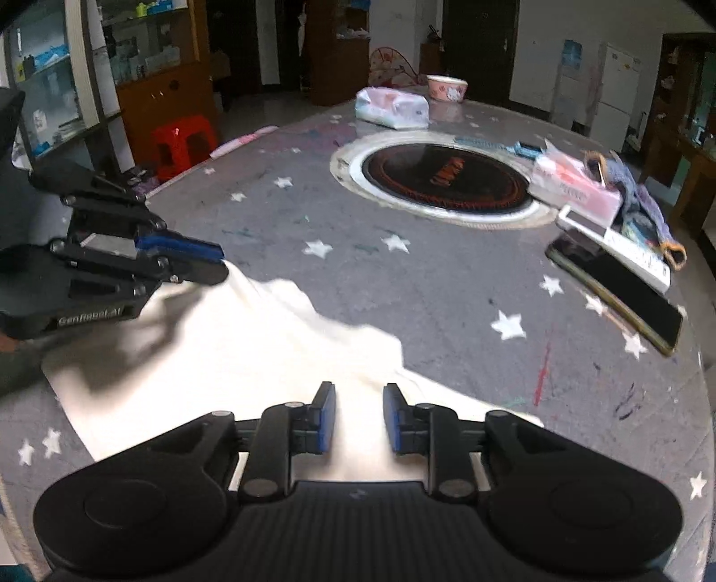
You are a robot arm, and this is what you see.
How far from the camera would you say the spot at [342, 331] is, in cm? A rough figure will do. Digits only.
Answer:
20
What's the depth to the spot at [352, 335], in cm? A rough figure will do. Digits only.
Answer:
20
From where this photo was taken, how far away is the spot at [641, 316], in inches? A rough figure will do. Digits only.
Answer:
8
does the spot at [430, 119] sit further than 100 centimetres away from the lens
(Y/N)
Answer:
N
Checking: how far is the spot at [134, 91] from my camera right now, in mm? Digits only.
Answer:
1254
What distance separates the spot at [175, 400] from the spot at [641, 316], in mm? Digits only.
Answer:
359
